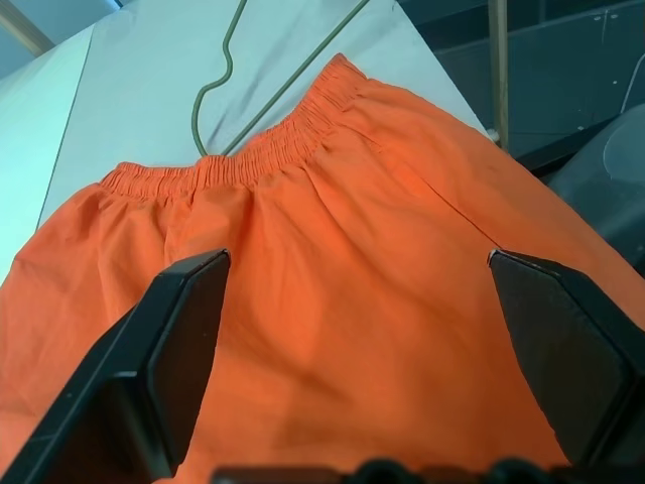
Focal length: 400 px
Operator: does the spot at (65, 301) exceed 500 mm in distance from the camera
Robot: No.
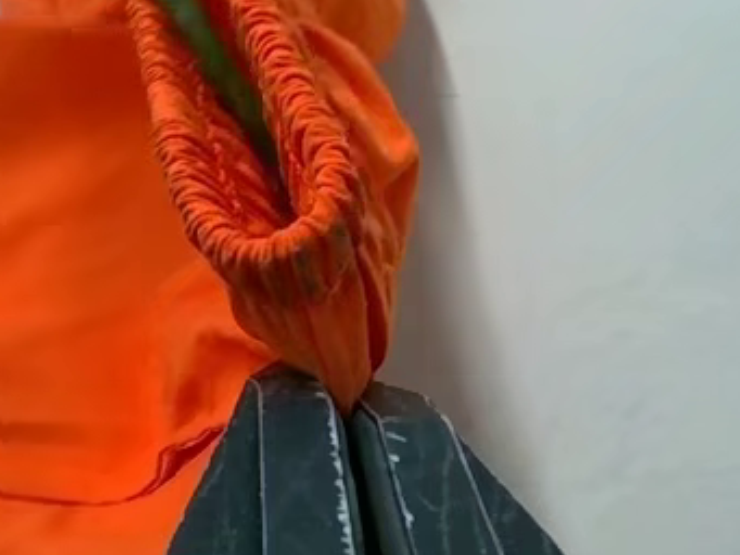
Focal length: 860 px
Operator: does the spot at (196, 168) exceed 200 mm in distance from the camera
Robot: No.
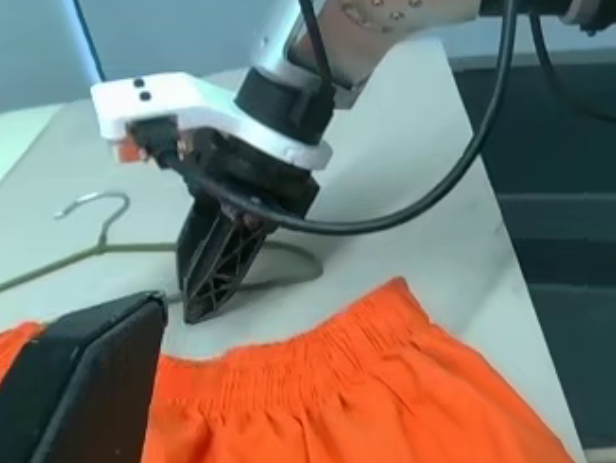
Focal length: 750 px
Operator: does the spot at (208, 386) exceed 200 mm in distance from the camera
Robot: Yes.
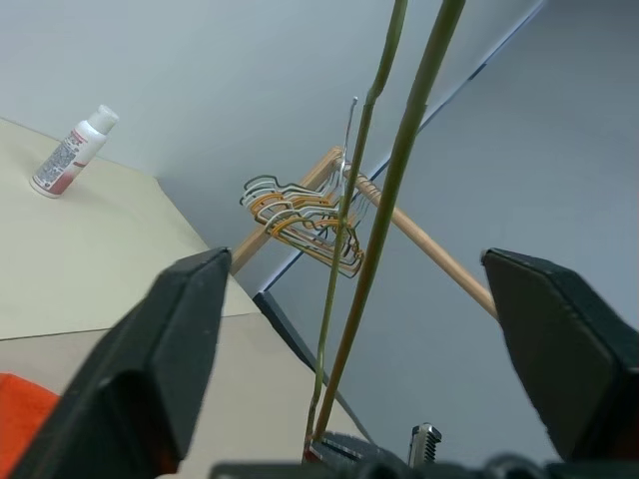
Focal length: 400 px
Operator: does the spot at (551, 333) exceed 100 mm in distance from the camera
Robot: No.
